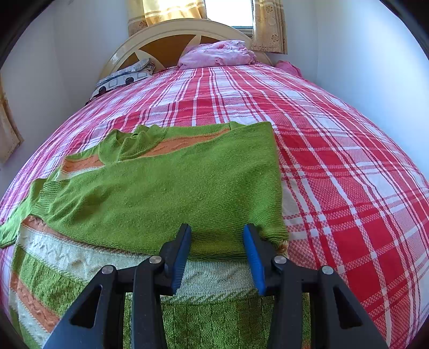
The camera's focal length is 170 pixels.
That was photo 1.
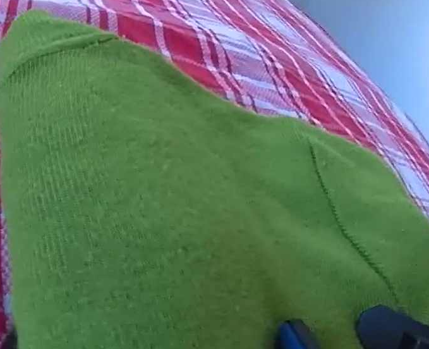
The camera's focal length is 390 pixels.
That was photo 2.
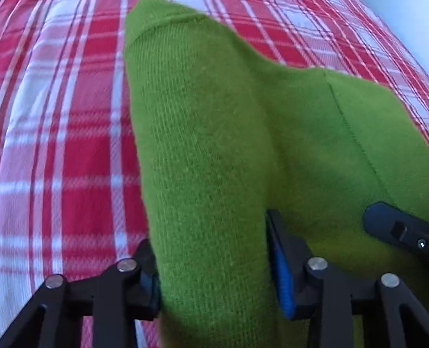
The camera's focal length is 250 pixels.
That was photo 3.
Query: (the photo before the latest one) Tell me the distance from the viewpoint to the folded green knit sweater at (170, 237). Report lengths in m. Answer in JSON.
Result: {"result_m": 0.102}
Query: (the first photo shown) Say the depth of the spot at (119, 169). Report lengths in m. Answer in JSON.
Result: {"result_m": 0.188}
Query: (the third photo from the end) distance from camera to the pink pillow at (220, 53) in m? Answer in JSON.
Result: {"result_m": 0.907}
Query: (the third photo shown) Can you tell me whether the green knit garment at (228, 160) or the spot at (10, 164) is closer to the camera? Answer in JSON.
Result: {"result": "green knit garment at (228, 160)"}
